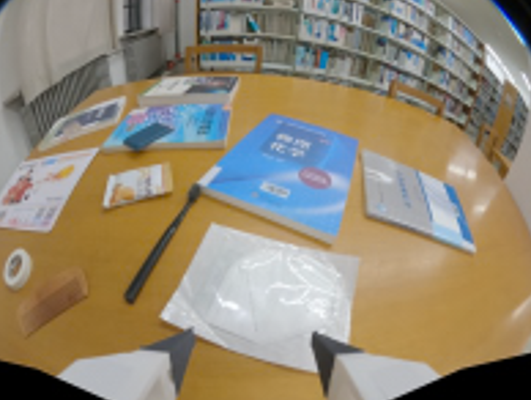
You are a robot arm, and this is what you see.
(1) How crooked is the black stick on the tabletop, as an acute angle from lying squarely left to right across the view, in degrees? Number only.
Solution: 75
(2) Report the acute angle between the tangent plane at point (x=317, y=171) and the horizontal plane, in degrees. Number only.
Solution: 2
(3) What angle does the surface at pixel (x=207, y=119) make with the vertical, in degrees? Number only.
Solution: 89
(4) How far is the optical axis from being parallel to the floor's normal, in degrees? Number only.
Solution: 46
